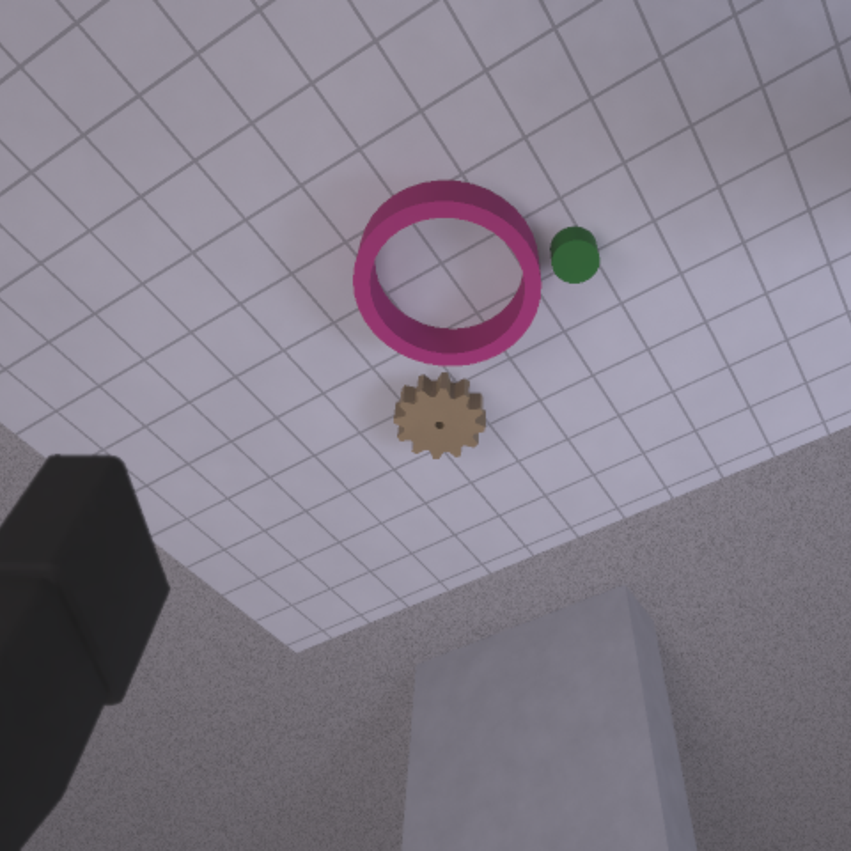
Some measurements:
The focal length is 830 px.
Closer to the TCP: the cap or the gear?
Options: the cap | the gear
the cap

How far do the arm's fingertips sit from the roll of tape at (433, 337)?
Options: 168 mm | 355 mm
355 mm

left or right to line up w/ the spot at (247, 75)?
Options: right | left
left

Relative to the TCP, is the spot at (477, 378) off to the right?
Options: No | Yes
No

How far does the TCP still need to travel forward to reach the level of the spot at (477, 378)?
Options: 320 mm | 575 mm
320 mm

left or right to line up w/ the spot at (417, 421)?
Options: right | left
left

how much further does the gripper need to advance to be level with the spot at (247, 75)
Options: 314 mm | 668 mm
314 mm

